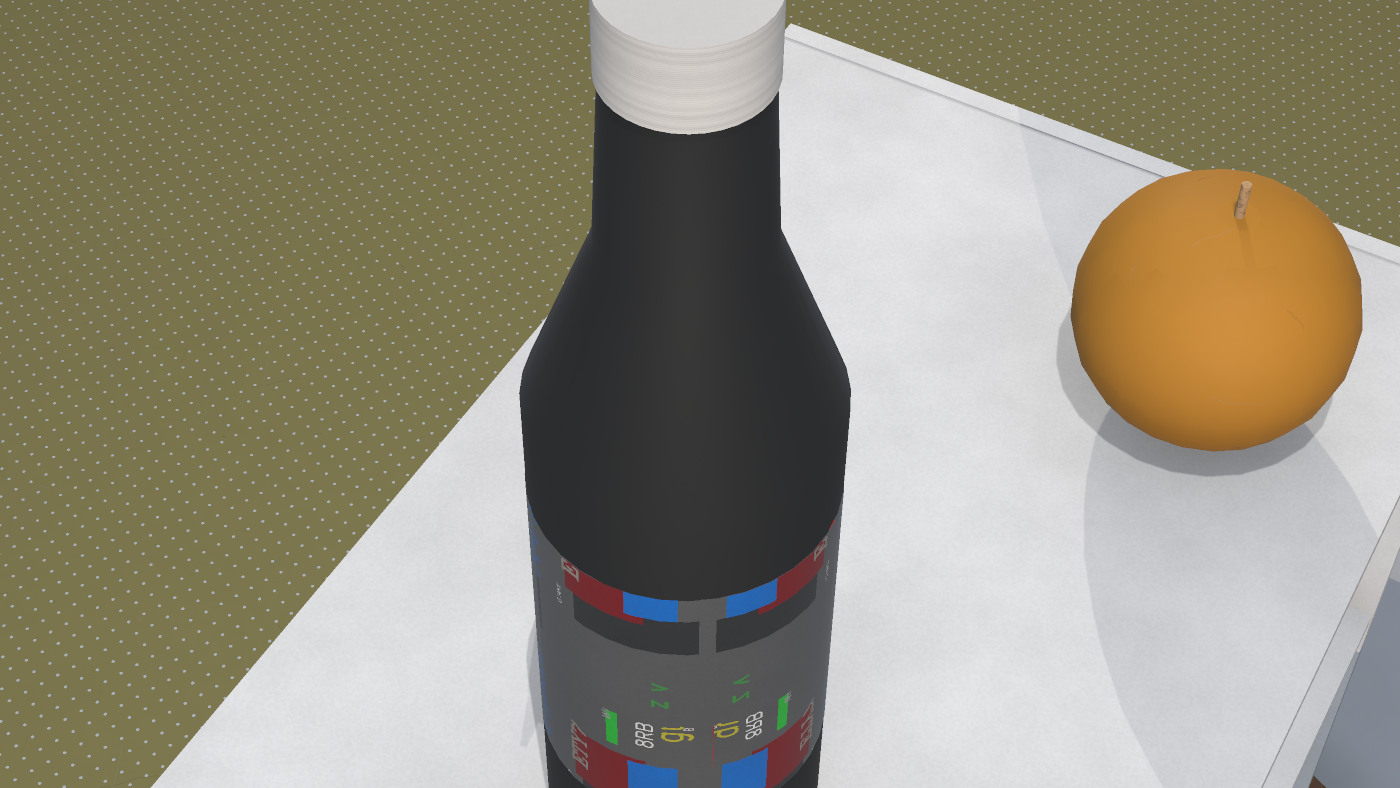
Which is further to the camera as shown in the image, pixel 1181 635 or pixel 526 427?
pixel 1181 635

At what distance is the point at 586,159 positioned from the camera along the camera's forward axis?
247.5 centimetres

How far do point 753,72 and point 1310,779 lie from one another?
1.758 feet

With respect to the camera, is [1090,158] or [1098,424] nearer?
[1098,424]

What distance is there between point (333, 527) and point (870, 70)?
1521 millimetres

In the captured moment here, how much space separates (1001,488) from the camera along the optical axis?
0.586 meters

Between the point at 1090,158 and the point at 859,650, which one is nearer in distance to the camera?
the point at 859,650

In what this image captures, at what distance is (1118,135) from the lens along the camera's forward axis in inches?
98.71

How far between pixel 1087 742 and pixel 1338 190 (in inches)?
79.72

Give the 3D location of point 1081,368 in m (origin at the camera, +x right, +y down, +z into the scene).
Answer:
(0.100, -0.007, 0.613)

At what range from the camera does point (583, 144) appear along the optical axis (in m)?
2.491

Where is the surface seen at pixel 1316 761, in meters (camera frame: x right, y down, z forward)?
(0.212, 0.126, 0.803)

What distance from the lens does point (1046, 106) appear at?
2537mm

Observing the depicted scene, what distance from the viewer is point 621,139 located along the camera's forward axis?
36.3 centimetres

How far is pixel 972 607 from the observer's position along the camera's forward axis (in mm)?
562

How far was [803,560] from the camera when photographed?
0.426m

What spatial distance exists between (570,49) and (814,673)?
7.154ft
